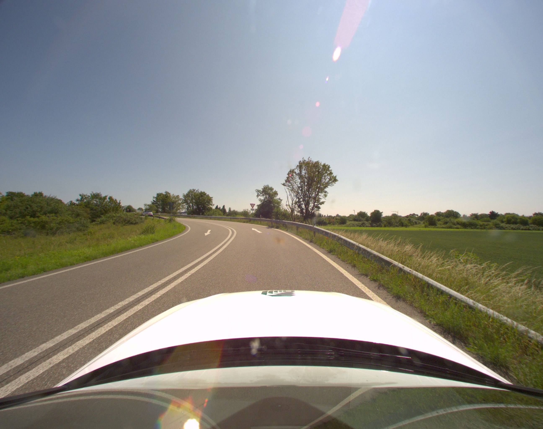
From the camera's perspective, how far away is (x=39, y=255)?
7670 millimetres

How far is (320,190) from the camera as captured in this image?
24.6 metres

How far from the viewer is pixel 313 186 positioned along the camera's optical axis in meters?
25.1

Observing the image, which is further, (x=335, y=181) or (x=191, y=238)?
(x=335, y=181)

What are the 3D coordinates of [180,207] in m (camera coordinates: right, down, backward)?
(-31.65, -1.97, -67.63)

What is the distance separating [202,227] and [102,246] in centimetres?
1239

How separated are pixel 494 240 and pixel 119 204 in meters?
71.4

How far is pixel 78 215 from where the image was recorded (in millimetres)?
25524

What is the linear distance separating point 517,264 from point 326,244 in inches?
637

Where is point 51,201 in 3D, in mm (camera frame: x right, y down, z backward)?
(-25508, -1281, -23113)

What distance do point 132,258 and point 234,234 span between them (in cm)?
744

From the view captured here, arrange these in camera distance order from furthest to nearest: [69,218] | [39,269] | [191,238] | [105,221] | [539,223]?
1. [539,223]
2. [105,221]
3. [69,218]
4. [191,238]
5. [39,269]

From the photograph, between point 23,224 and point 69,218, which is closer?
point 23,224

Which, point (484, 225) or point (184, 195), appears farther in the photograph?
point (484, 225)

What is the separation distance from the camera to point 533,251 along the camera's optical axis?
20.7m

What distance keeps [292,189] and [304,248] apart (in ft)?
60.9

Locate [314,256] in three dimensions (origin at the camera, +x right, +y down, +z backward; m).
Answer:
(1.36, 1.46, -7.04)

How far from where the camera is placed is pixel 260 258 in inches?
277

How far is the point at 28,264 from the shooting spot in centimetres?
657

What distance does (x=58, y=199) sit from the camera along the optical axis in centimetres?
2500

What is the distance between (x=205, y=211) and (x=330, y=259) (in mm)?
52802

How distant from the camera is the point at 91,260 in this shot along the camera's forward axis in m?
7.42

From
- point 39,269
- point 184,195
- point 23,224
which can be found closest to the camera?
point 39,269
